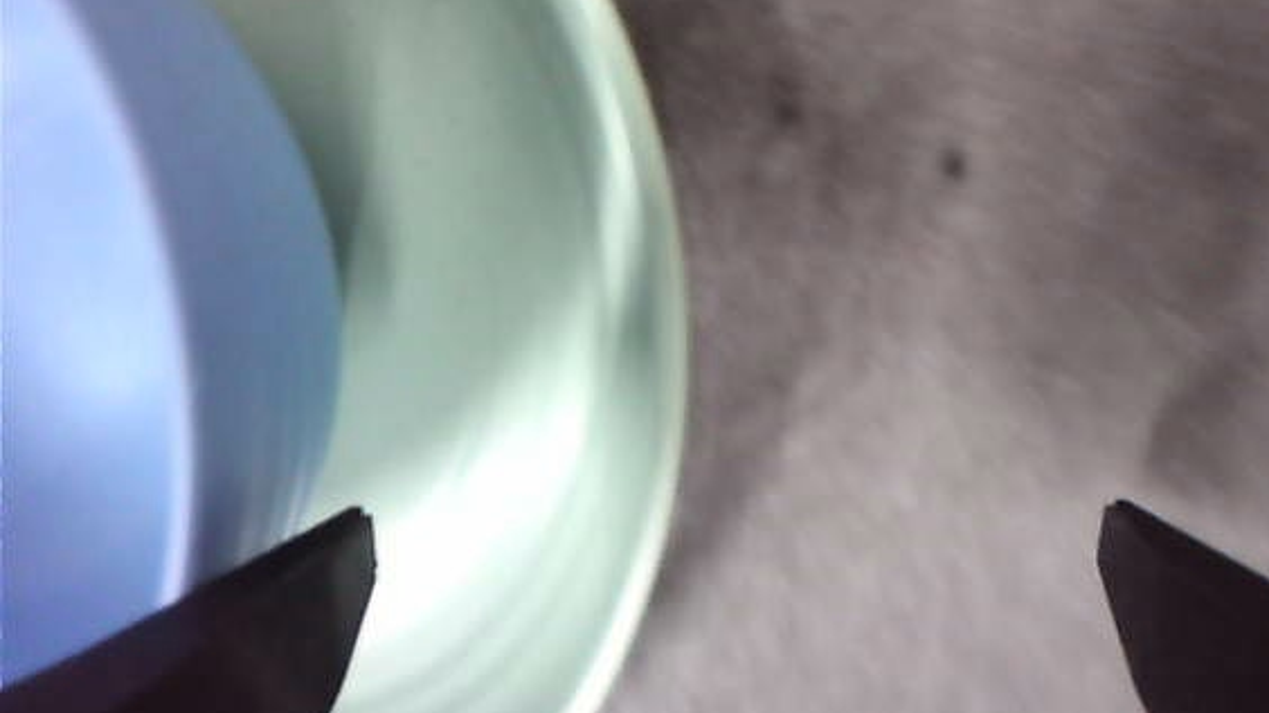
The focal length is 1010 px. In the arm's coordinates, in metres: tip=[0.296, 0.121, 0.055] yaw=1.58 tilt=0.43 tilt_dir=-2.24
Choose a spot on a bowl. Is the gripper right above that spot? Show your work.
Bowl: pixel (115, 320)
Where the gripper would land: (805, 477)
Gap right in the picture ~ -0.067 m
Gap up in the picture ~ 0.027 m
Picture right, in the arm's axes = (cos(yaw), sin(yaw)) = (cos(1.58), sin(1.58)) = (-0.009, 1.000)
Picture up, in the arm's axes = (-sin(yaw), cos(yaw)) = (-1.000, -0.009)
Move = gap right * picture right + gap up * picture up = -0.067 * (-0.009, 1.000) + 0.027 * (-1.000, -0.009) = (-0.026, -0.067) m
Target = tip + move = (0.296, 0.121) + (-0.026, -0.067) = (0.270, 0.054) m
Length of the move = sqrt((-0.026)**2 + (-0.067)**2) = 0.072 m
Lined up (within 0.02 m)? 0.072 >= 0.02, so no
